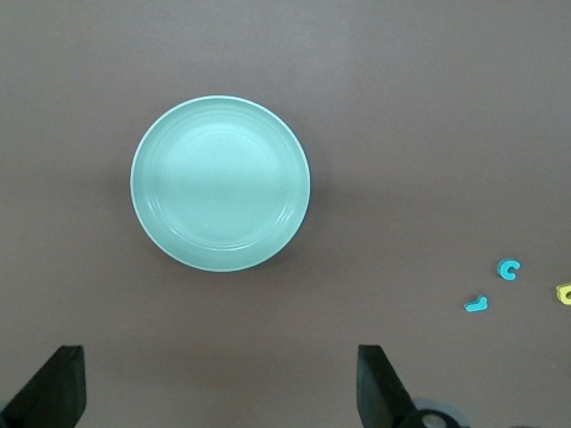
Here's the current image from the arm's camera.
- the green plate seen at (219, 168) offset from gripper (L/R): 26 mm to the left
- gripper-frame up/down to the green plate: 43 mm up
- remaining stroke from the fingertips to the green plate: 369 mm
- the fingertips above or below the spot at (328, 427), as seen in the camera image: above
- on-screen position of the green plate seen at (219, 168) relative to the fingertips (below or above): above
